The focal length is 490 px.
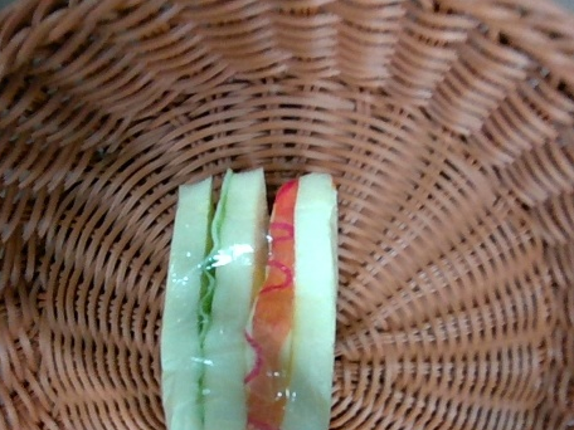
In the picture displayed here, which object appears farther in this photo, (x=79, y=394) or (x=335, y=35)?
(x=79, y=394)

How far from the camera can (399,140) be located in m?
0.180

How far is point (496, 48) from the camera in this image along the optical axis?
13.9cm

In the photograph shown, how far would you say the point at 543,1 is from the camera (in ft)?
0.429

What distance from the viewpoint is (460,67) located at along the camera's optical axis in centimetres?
15.2

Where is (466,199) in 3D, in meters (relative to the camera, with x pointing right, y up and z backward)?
(0.068, 0.006, -0.181)

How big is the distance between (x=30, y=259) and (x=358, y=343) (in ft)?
0.438

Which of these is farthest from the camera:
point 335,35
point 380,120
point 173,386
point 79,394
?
point 79,394

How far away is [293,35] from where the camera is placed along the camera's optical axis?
0.517 feet

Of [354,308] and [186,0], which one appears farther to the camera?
[354,308]

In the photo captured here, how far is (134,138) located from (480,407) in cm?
17.5

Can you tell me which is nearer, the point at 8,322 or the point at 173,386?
the point at 173,386

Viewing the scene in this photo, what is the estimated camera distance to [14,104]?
0.157 m

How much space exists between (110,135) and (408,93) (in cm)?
10.9

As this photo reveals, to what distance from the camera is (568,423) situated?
0.184m

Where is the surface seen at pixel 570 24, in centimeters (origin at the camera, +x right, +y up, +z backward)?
(7.7, 5.2, -13.1)

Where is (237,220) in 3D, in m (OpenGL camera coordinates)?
(-0.015, -0.002, -0.152)

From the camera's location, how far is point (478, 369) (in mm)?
188

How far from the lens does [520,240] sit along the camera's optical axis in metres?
0.182

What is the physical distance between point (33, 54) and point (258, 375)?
0.112 meters

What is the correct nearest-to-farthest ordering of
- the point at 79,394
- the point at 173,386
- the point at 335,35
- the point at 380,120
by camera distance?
the point at 173,386, the point at 335,35, the point at 380,120, the point at 79,394

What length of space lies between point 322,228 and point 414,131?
0.061 meters

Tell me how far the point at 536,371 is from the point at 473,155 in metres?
0.094
